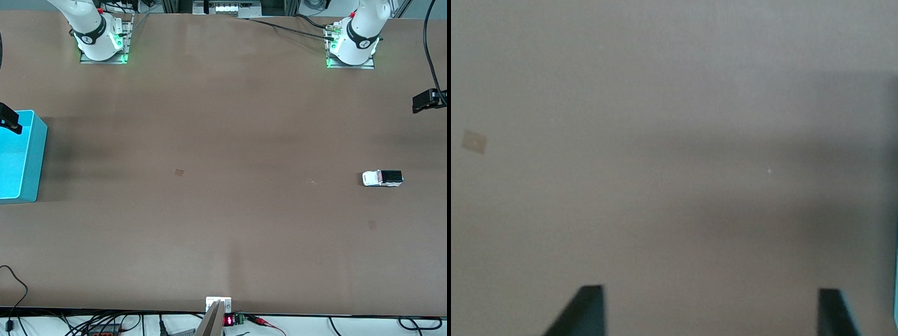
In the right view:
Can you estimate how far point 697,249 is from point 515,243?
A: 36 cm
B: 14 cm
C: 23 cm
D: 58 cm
C
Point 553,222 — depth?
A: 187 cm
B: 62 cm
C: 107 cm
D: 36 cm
B
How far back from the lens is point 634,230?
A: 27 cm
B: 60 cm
B
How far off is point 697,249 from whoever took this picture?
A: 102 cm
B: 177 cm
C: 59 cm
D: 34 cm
C
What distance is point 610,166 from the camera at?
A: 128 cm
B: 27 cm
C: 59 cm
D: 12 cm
C
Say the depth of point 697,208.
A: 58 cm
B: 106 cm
A
